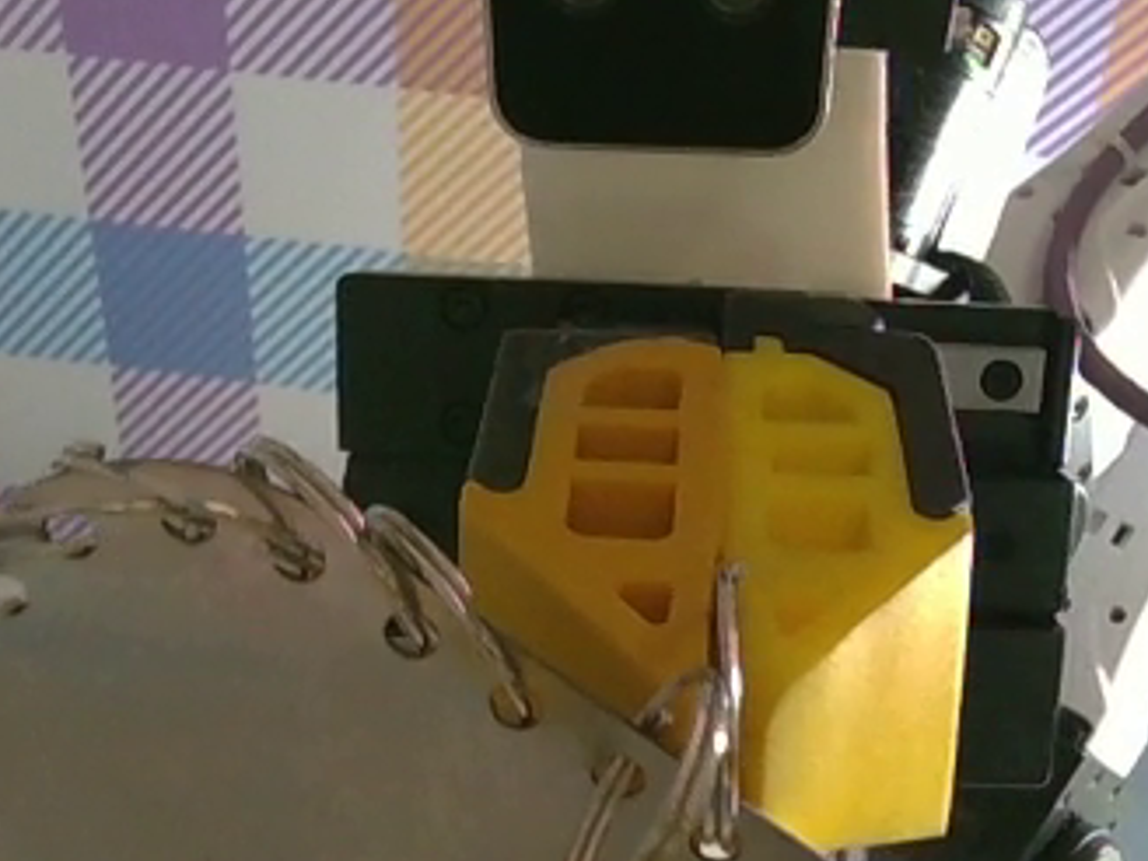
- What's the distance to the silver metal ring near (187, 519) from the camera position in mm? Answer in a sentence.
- The distance between the lens and the silver metal ring near (187, 519) is 117 mm.
